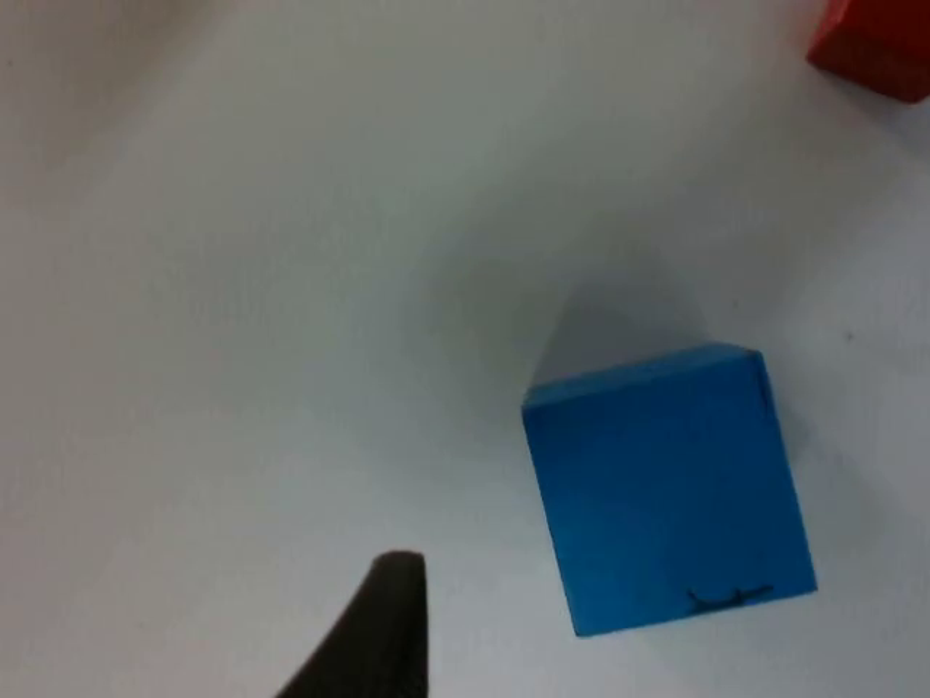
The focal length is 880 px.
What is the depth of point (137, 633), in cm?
24.3
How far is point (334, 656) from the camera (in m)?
0.088
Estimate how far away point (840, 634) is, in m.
0.226
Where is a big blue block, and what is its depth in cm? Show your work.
Position in the image: (667, 487)
Endpoints: (546, 514), (786, 457)
Size in the image = sqrt((786 - 546)^2 + (514 - 457)^2) = 247 px
True size ≈ 4.9 cm
Depth = focal length * true size / size in the image = 880 * 4.9 / 247 = 17.5 cm
